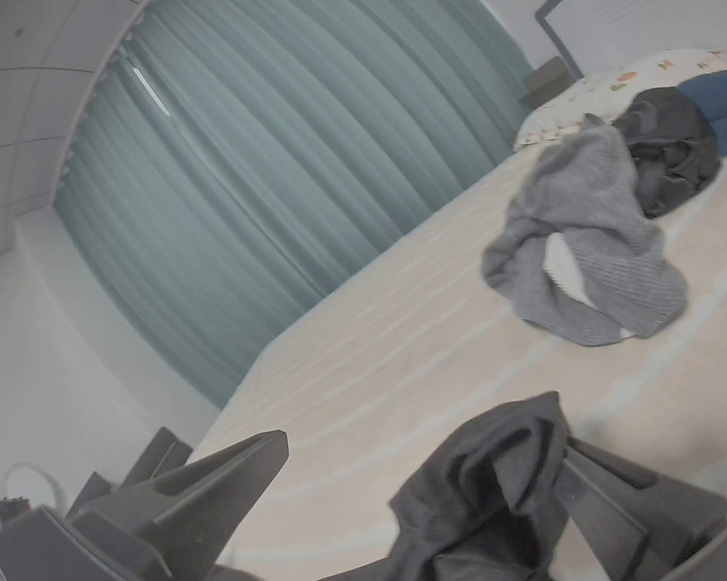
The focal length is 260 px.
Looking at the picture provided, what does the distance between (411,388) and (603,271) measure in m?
0.21

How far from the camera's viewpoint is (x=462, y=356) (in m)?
0.25

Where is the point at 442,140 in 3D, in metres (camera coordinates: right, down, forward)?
(0.378, -0.754, 1.158)

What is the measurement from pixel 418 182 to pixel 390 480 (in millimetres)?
1313

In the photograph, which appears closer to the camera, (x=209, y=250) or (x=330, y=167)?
(x=330, y=167)

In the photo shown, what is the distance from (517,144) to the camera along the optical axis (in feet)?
2.77

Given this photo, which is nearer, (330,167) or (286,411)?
(286,411)

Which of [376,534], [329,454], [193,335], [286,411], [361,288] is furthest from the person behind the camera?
[193,335]

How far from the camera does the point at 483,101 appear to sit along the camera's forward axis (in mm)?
1071

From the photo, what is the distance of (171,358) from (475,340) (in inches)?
102.64

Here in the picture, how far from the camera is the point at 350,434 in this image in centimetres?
27.3

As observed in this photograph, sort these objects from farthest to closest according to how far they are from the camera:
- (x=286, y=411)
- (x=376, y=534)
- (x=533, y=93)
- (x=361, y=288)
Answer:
(x=533, y=93), (x=361, y=288), (x=286, y=411), (x=376, y=534)

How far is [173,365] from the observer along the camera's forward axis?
2.05 m

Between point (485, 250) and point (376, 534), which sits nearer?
point (376, 534)

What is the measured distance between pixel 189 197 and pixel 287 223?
689 millimetres

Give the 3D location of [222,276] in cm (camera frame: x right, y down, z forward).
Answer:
(-92.1, -9.8, 161.6)

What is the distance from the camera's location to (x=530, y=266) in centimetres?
21.1

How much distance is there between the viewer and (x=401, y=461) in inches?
7.64

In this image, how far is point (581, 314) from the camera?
154 mm

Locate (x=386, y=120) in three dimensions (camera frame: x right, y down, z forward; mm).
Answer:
(95, -844, 1160)

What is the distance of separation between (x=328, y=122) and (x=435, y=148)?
555mm

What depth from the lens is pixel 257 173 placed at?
1339 millimetres

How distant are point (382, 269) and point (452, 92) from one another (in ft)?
3.33
